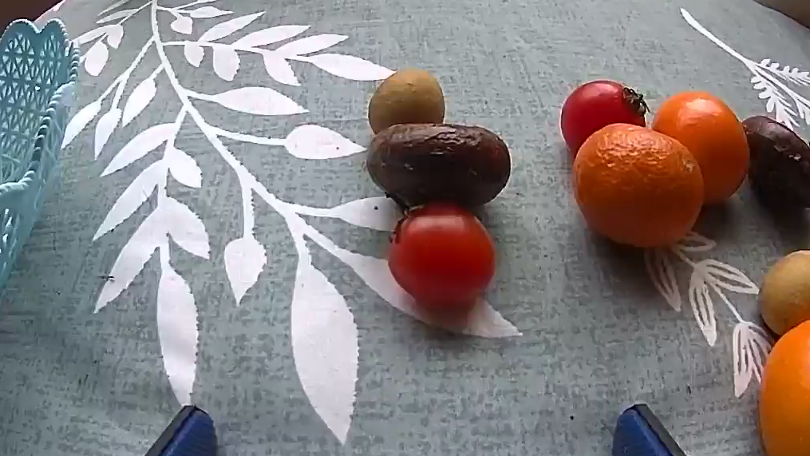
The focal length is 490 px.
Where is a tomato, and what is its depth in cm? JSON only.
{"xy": [440, 257], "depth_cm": 11.8}
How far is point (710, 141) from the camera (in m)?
0.133
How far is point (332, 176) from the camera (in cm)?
16.0
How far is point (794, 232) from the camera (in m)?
0.144
